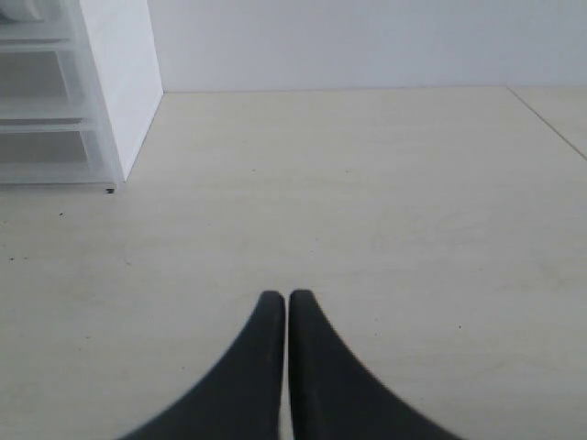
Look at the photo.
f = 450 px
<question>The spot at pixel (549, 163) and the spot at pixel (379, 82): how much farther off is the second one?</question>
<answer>15.4 cm</answer>
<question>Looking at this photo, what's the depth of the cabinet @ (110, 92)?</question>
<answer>43.4 cm</answer>
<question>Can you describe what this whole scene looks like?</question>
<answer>A wide, pale beige surface fills most of the view, with a plain light wall behind it. A whitish unit with shelf-like levels stands at the upper left. Dark gripper fingers reach in from the bottom edge, and the middle of the surface is empty.</answer>
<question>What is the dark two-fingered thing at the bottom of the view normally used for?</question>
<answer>It looks like a gripper, which is normally used for grasping and holding objects.</answer>
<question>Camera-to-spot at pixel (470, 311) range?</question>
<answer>33.8 cm</answer>
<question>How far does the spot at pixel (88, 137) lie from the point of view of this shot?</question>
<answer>43.7 cm</answer>
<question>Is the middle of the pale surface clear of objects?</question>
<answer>Yes, it's empty.</answer>
